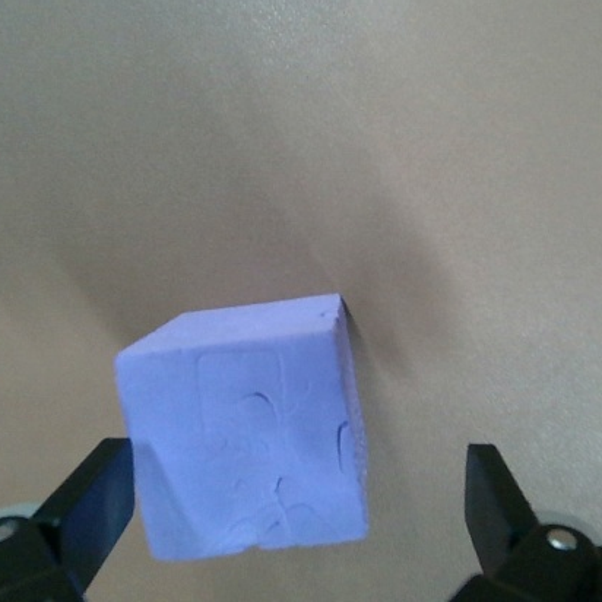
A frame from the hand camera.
left or right for the purple block located at (247, 433)
Answer:
Hmm, left.
you need to point at the purple block located at (247, 433) - up or down in your camera picture?
Answer:
The answer is up.
